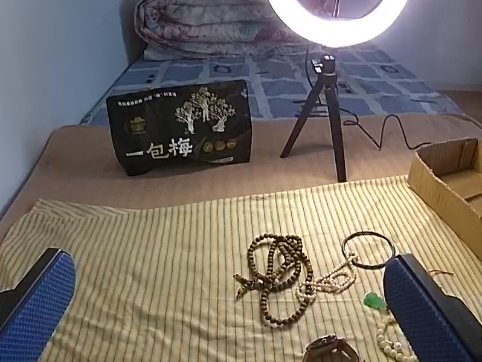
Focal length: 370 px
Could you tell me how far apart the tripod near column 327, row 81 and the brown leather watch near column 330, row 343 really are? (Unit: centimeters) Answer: 40.2
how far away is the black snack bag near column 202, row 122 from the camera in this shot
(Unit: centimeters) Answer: 62.0
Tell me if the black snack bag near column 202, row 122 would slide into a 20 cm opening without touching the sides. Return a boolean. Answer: True
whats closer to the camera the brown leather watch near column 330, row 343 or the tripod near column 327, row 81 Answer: brown leather watch
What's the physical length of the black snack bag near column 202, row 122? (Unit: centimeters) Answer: 23.6
